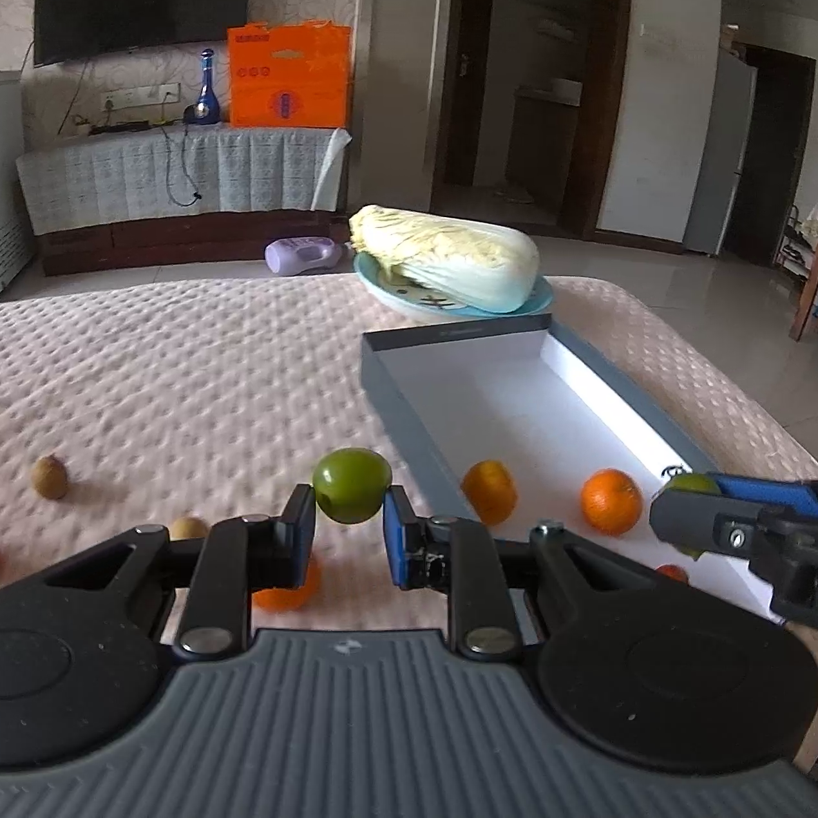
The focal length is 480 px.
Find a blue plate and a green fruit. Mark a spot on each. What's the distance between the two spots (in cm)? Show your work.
Blue plate: pixel (538, 300), depth ≈ 44.9 cm
Green fruit: pixel (351, 493), depth ≈ 15.2 cm
Gap across the image ≈ 22.2 cm
Depth gap = 44.9 − 15.2 = 29.7 cm
Straight-line distance = √(gap across the image² + depth gap²) = √(22.2² + 29.7²) = 37.1 cm
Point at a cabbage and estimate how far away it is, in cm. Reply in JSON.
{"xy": [445, 256], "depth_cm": 43.9}
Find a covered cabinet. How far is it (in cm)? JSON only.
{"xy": [120, 178], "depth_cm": 146.1}
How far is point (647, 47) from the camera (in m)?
1.700
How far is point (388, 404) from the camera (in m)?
0.302
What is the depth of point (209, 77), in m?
1.533
